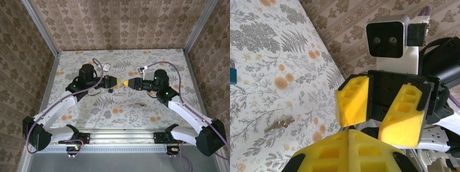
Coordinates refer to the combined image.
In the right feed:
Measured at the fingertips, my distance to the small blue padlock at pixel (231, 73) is 33.2 cm.
